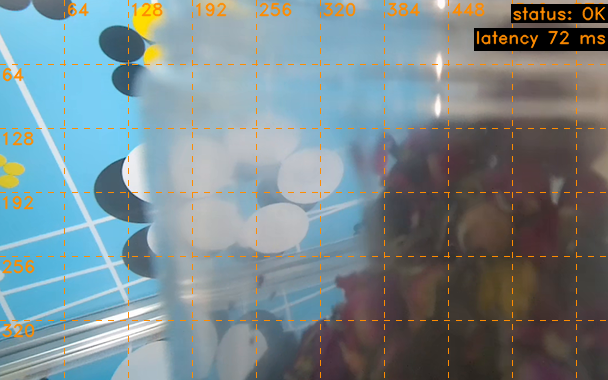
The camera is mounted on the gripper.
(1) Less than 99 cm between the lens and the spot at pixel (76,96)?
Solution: yes
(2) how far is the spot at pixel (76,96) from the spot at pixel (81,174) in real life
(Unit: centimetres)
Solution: approximately 9.1 cm
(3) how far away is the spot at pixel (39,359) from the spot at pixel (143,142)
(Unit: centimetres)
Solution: approximately 29.3 cm
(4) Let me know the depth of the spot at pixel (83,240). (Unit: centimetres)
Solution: approximately 55.1 cm
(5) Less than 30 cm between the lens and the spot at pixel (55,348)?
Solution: no
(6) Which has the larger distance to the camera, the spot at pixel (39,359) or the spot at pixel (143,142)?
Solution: the spot at pixel (39,359)
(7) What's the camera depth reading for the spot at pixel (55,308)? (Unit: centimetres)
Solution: approximately 60.4 cm
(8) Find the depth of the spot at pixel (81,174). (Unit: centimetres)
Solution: approximately 49.5 cm
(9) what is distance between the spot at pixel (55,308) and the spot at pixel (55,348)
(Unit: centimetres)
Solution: approximately 4.4 cm
